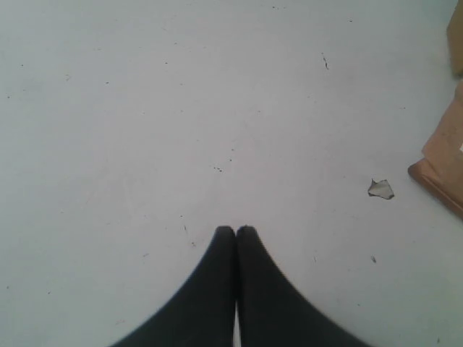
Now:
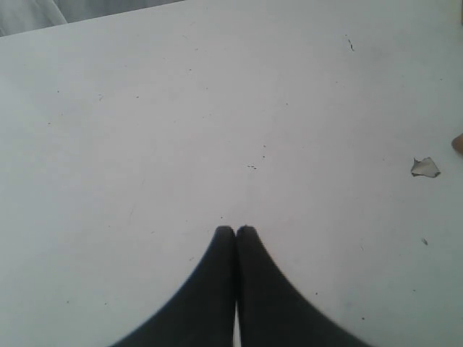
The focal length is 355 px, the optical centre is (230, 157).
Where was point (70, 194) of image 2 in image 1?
[23, 174]
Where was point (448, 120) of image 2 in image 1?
[406, 147]
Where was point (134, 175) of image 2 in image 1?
[96, 162]
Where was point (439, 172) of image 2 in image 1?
[393, 195]
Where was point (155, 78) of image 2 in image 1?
[129, 66]
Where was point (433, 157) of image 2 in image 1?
[389, 181]
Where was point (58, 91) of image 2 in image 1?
[22, 64]
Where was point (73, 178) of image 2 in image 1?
[28, 158]
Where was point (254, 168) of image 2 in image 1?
[220, 170]
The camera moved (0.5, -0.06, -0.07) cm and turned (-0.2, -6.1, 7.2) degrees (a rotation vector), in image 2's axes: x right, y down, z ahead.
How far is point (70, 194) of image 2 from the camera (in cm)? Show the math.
Same point in image 1: (23, 174)
Lens distortion: small
With the camera's turn undone = (23, 174) rotated by (0.2, 6.1, -7.2) degrees = (74, 194)
Shift in x = 74 - 70 = 4 px, too small to triangulate
Estimated depth ≈ 35.6 cm
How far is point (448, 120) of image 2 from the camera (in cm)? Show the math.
Same point in image 1: (406, 147)
Lens distortion: small
With the camera's turn undone = (406, 147) rotated by (0.2, 6.1, -7.2) degrees = (453, 119)
Shift in x = 453 - 448 = 5 px, too small to triangulate
Estimated depth ≈ 32.9 cm
